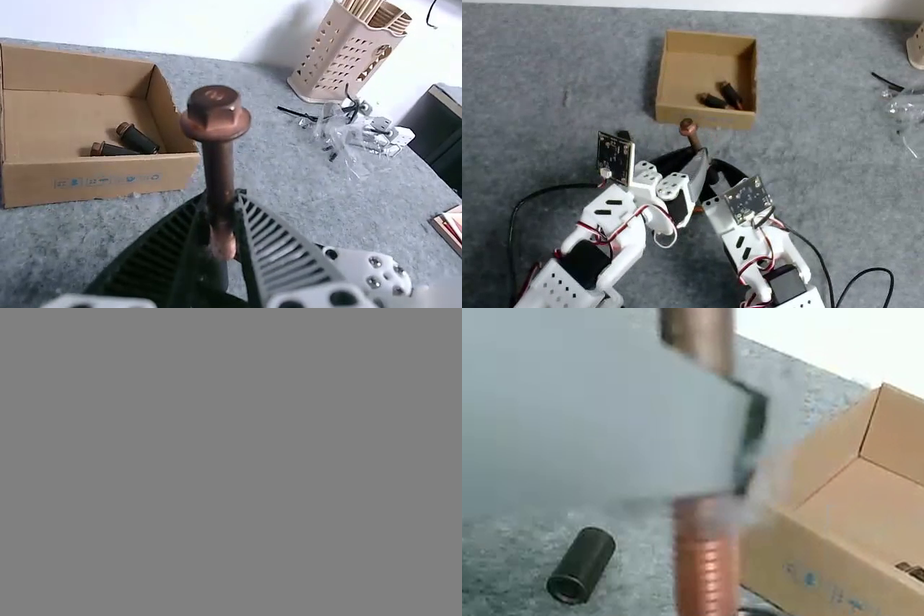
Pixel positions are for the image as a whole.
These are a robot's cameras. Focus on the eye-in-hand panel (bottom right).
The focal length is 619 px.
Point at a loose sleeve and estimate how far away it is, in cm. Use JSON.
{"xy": [579, 567], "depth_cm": 25.6}
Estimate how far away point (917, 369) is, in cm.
44.6
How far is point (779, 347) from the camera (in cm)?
48.9
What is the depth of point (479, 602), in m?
0.250
